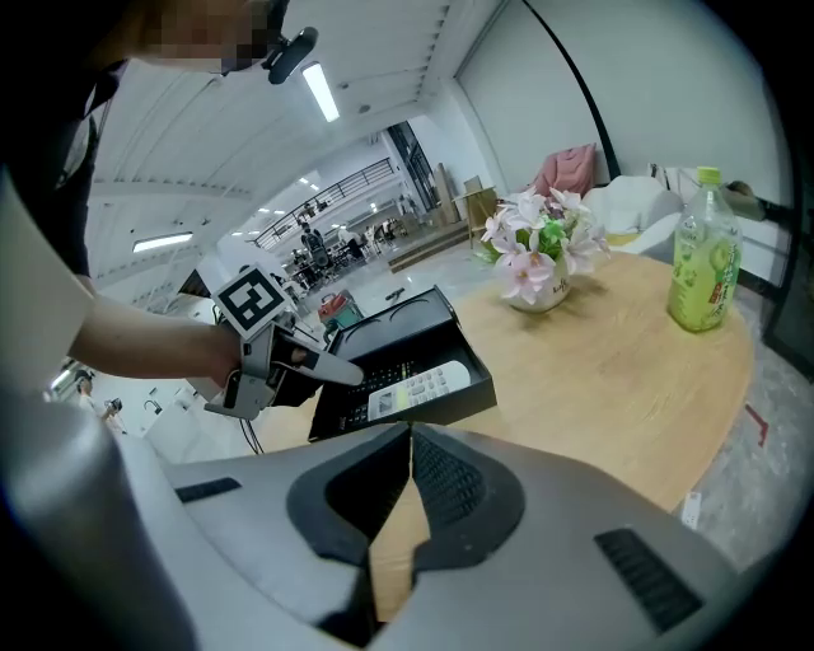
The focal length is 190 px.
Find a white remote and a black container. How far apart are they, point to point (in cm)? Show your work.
White remote: pixel (448, 378), depth ~ 21.5 cm
Black container: pixel (416, 336), depth ~ 28.9 cm
Difference in the image plane ~ 5.7 cm
Depth difference = 28.9 - 21.5 = 7.4 cm
Total distance = sqrt(difference in the image plane**2 + depth difference**2) = sqrt(5.7**2 + 7.4**2) = 9.3 cm
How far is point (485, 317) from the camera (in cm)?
36.0
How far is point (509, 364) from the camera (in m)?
0.25
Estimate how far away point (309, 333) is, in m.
2.59
